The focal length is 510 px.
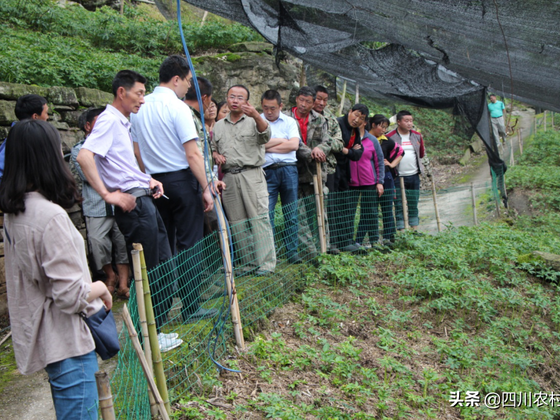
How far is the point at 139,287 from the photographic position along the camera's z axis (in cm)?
255

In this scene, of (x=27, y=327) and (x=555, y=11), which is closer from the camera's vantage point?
(x=27, y=327)

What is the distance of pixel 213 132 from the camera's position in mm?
4671

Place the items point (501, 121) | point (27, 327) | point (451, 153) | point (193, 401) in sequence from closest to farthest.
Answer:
point (27, 327), point (193, 401), point (501, 121), point (451, 153)

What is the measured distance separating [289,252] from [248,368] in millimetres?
1609

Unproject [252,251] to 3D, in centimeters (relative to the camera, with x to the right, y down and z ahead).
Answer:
(-23, 34, 430)

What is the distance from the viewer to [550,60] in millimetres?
5123

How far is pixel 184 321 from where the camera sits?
3537 millimetres

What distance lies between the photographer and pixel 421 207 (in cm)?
914

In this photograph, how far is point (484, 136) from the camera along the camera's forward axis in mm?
8094

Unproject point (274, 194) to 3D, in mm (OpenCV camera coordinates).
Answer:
(-54, -153, 5097)

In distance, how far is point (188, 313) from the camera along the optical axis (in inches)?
141

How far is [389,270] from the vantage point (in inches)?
222

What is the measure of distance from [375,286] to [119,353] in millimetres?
3198

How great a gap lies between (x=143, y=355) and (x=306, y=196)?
3517 mm

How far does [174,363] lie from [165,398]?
34 centimetres

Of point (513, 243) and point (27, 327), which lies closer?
point (27, 327)

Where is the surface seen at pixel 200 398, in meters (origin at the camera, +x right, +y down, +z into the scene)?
(-0.48, 1.13, 3.11)

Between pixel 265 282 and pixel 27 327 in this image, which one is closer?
pixel 27 327

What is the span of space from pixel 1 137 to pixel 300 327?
2967mm

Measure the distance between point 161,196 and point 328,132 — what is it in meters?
2.50

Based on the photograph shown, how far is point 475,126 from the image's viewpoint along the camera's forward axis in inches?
308

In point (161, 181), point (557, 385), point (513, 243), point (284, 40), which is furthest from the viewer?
point (513, 243)
